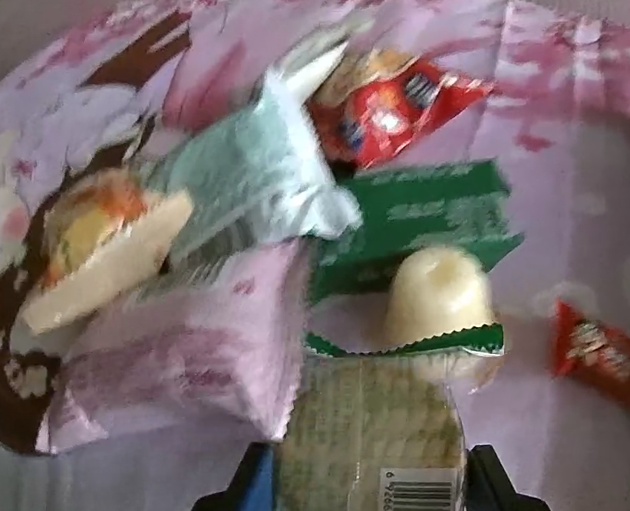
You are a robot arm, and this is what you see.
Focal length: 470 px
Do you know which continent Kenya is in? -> Kenya is in Africa.
Distance of the point at (x=103, y=249) from the lens? No need to be exact. -> ~15 centimetres
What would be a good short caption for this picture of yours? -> Colourful wrapped packets on patterned cloth
At what distance from the camera does the cartoon-printed cloth at (x=578, y=218) appear? No need to be exact. -> ~18 centimetres
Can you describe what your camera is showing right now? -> I see a slightly blurry pile of small wrapped packets in various colours on a pink and purple patterned cloth, with the dark tips of my gripper at the bottom edge.
what is distance of the pink bag at (x=179, y=380) to the camera
No need to be exact. -> ~12 centimetres
